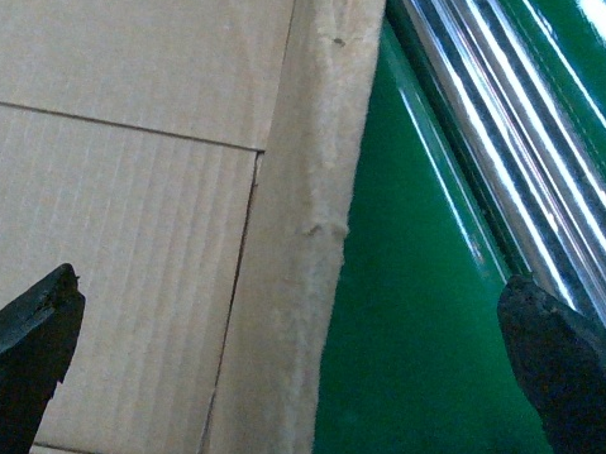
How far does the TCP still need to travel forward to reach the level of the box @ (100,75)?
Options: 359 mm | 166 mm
166 mm
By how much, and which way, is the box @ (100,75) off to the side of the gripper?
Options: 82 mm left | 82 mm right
82 mm left
